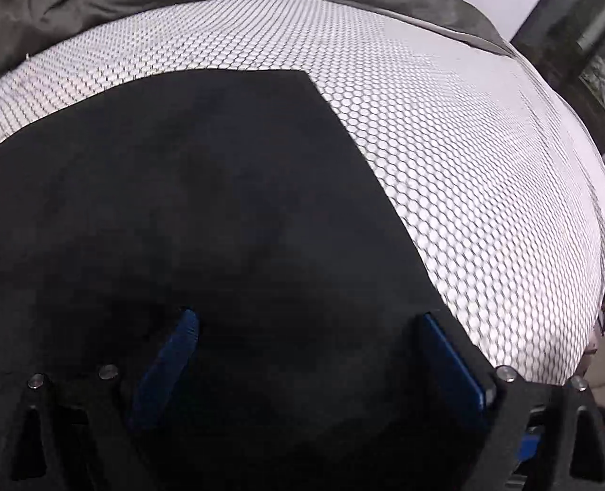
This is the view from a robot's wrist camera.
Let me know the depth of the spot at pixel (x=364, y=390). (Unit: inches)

around 4.3in

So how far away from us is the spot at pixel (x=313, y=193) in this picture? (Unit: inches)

around 5.4in

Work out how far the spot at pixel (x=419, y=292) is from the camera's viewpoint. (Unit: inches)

around 5.0in

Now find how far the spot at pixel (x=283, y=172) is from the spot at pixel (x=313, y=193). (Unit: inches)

around 0.7in

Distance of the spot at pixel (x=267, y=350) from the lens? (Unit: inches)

around 4.5in

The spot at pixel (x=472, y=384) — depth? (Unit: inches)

around 2.7in

